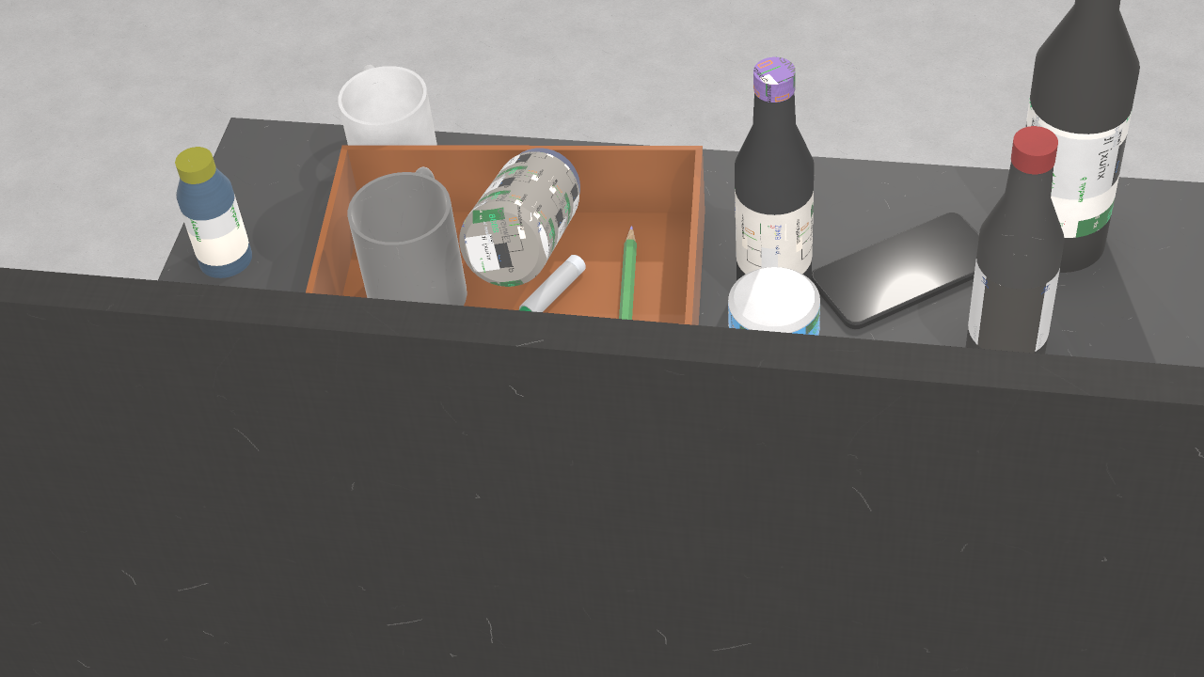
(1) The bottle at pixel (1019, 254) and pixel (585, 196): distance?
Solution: 0.40 metres
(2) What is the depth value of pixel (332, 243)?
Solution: 1.47 metres
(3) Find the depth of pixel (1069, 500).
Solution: 0.78 metres
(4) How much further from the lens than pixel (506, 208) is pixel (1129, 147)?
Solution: 1.26 metres
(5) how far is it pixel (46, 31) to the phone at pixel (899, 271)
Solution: 1.95 metres
